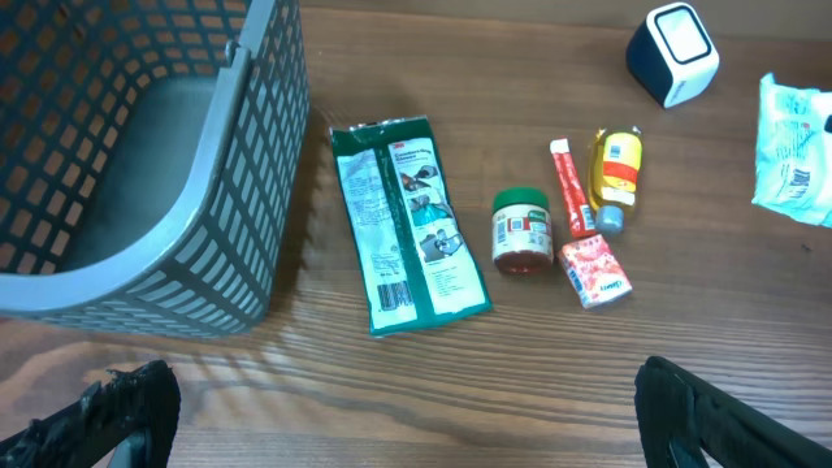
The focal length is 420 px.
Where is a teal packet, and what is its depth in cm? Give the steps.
Pixel: (425, 291)
Edges: (354, 234), (453, 213)
Size in pixels = sqrt((453 - 354)^2 + (234 - 213)^2) = 101 px
Real size: about 12.3 cm
Depth = focal length * real size / size in pixels = 420 * 12.3 / 101 = 51.1 cm
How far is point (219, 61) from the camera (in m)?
0.57
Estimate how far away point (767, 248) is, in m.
0.53
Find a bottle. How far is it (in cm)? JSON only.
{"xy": [616, 148], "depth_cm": 54.0}
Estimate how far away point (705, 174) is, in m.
0.58
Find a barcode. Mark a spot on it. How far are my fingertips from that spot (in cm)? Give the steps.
Where the fingertips would meet: pixel (412, 384), depth: about 9.5 cm
Barcode: pixel (394, 293), depth: about 47.4 cm
Forward = object depth - fingertip depth = 47.4 - 9.5 = 37.9 cm
Right of the fingertips: about -2.4 cm
Down from the fingertips: about 3.2 cm
Straight-line distance = sqrt(forward^2 + right^2 + down^2) = sqrt(37.9^2 + (-2.4)^2 + 3.2^2) = 38.1 cm
